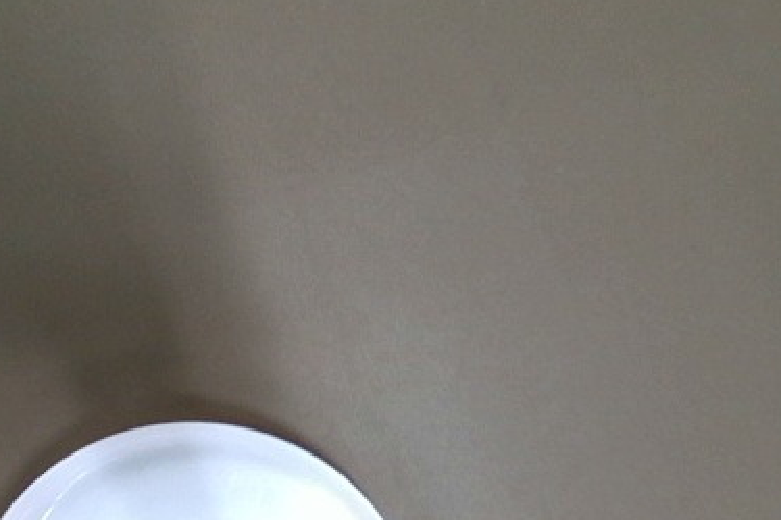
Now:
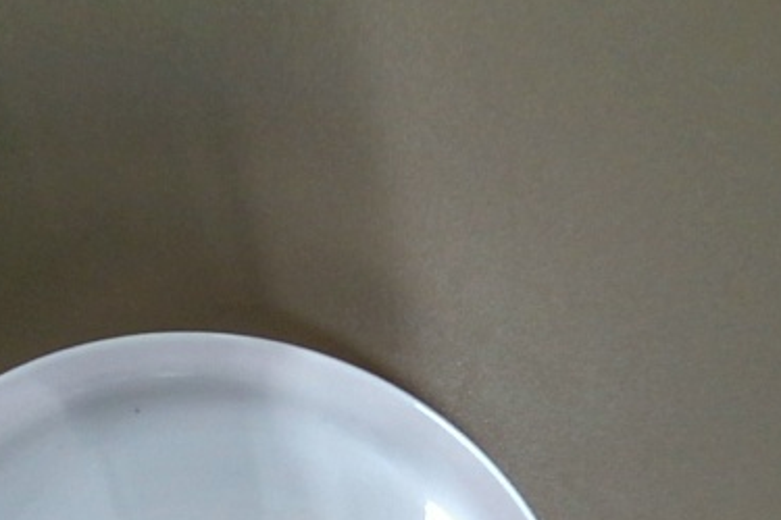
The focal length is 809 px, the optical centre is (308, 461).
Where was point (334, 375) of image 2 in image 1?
[250, 437]
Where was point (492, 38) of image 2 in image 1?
[317, 239]
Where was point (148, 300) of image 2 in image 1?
[140, 405]
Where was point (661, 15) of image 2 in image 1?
[409, 216]
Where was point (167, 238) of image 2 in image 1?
[147, 368]
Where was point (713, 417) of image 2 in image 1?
[475, 434]
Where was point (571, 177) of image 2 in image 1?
[372, 309]
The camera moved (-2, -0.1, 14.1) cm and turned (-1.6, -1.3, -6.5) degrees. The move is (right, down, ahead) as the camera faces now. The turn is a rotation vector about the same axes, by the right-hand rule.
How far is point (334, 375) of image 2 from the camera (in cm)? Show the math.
Match in image 1: (250, 437)
Lens distortion: small
With the camera's turn undone = (250, 437) rotated by (1.6, 1.3, 6.5) degrees = (273, 409)
Shift in x = 273 − 334 = -61 px
Pixels from centre = 273 − 308 = -35 px
Depth = (focal length × move right − pixels from centre × move ahead) / shift = (809 × (-2) − (-35) × 14.1) / (-61) = (-1618 − (-493.5)) / (-61) = -1124.5 / (-61) = 18.4 cm
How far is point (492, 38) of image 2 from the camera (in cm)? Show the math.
Match in image 1: (317, 239)
Lens distortion: small
With the camera's turn undone = (317, 239) rotated by (1.6, 1.3, 6.5) degrees = (362, 218)
Shift in y = 218 − 38 = 180 px
Pixels from centre = 218 − 461 = -243 px
Depth = (focal length × move down − pixels from centre × move ahead) / shift = (809 × (-0.1) − (-243) × 14.1) / 180 = (-80.9 − (-3426.3)) / 180 = 3345.4 / 180 = 18.6 cm
